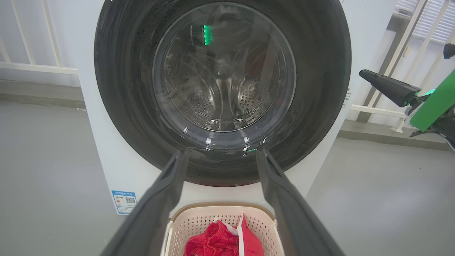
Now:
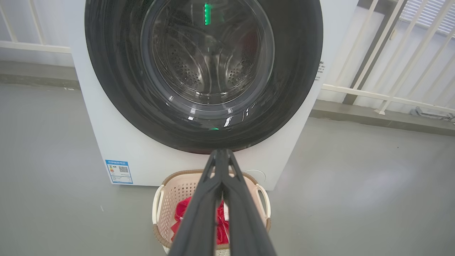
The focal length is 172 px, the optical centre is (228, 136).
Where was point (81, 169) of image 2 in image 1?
[87, 198]
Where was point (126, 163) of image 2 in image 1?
[133, 194]
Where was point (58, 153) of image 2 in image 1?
[64, 179]
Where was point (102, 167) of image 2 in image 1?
[107, 197]
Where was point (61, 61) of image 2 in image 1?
[75, 82]
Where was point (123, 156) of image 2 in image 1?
[130, 187]
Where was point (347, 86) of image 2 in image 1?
[360, 103]
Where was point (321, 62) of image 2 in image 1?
[348, 89]
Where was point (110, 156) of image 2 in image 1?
[117, 187]
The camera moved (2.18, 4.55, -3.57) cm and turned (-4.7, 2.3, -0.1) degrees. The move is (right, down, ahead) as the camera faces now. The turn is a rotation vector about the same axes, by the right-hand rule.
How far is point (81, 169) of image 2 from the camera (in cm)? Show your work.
In image 1: (87, 198)
Lens distortion: too large to triangulate
Depth ≈ 59.1 cm
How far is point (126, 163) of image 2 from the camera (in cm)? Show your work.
In image 1: (133, 194)
Lens distortion: small
With the camera's turn undone = (133, 194) rotated by (4.7, -2.3, 0.1) degrees = (126, 180)
Shift in y = 180 − 163 = 17 px
Pixels from centre = 180 − 136 = 44 px
Depth = (focal length × move down − pixels from centre × move ahead) / shift = (172 × 4.55 − 44 × (-3.57)) / 17 = (782.6 − (-157.08)) / 17 = 939.68 / 17 = 55.3 cm
